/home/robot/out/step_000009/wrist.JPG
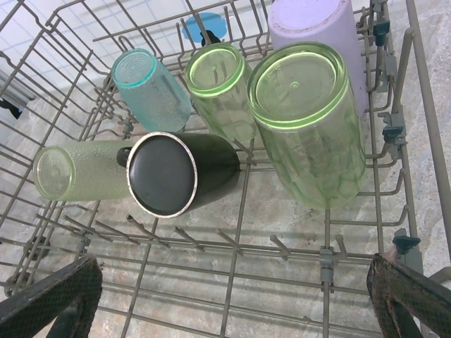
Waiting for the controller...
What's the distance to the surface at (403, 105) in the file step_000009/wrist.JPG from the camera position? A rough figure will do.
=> 32cm
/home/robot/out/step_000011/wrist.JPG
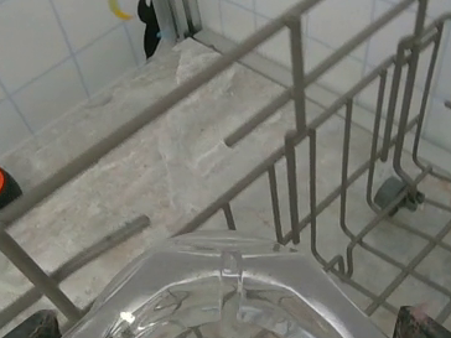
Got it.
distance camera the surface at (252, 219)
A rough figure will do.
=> 41cm
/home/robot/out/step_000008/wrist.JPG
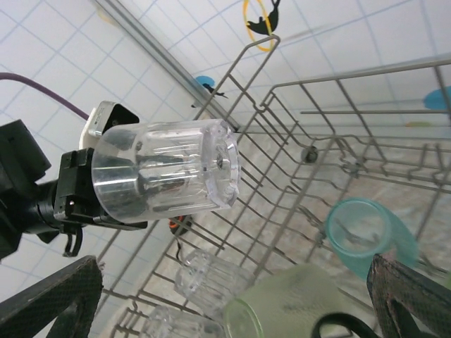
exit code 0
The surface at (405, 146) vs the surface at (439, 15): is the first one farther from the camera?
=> yes
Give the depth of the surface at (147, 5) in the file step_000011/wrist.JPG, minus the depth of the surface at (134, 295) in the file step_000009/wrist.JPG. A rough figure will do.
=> 29cm
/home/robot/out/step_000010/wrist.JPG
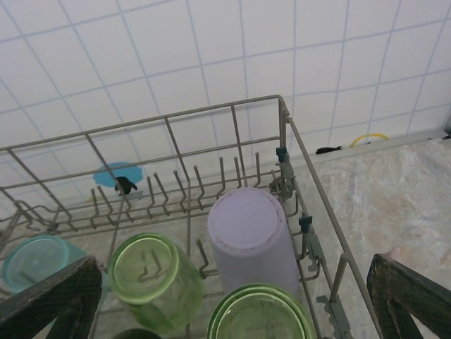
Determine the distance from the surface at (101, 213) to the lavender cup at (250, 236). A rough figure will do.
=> 37cm
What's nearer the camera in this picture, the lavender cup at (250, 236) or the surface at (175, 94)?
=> the lavender cup at (250, 236)
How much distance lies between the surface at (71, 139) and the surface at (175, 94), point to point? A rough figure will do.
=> 19cm
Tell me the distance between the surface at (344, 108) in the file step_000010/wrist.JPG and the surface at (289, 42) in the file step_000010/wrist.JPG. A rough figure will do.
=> 16cm
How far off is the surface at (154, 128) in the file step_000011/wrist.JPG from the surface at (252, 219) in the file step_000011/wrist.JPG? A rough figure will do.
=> 16cm
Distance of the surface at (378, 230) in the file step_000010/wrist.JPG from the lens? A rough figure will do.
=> 37cm
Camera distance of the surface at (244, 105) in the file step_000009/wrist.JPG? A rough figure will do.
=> 28cm
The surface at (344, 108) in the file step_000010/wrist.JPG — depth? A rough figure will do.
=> 47cm
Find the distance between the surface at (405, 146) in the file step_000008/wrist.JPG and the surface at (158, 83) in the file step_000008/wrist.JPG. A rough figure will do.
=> 58cm
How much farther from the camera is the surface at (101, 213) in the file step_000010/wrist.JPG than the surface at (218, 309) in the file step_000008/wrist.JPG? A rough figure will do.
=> 12cm
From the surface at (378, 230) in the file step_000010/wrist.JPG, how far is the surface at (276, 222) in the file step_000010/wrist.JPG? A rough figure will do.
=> 24cm
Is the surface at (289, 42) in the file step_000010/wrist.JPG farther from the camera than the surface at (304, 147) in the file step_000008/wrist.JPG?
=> no
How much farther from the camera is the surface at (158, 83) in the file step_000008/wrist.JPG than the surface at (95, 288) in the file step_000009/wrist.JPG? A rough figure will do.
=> 63cm
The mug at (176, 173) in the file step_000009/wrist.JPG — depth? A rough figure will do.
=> 24cm
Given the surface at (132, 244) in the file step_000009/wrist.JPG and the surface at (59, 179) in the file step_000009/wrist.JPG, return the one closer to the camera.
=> the surface at (59, 179) in the file step_000009/wrist.JPG
